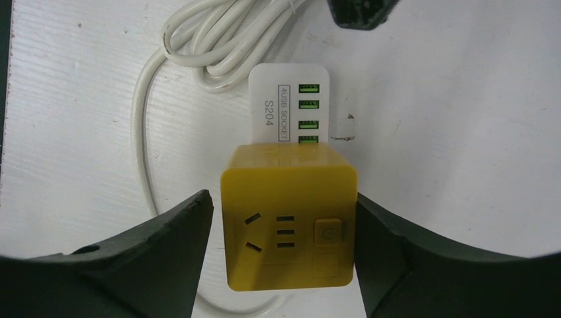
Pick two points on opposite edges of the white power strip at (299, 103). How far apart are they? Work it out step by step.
True size: about 4.8 cm
Edges: (250, 103), (328, 103)
Size in pixels = 328 - 250 = 78 px
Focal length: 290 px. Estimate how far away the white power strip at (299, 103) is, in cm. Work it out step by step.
Depth = focal length * true size / size in pixels = 290 * 4.8 / 78 = 17.8 cm
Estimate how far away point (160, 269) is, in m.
0.086
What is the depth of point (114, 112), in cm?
20.2
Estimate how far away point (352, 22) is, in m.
0.070
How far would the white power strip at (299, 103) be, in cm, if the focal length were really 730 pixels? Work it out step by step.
Depth = focal length * true size / size in pixels = 730 * 4.8 / 78 = 44.9 cm
